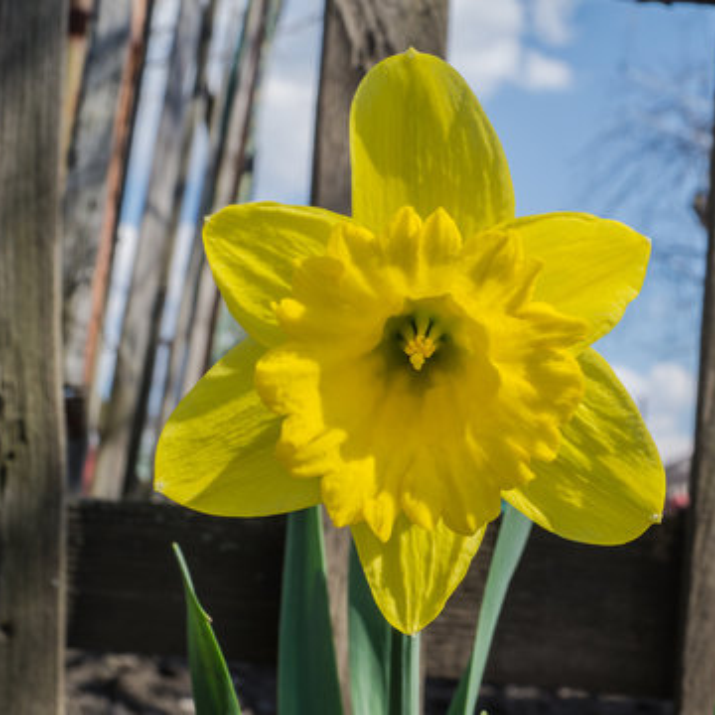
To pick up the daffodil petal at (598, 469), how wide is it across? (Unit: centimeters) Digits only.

3

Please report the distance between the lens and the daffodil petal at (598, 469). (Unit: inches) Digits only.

9

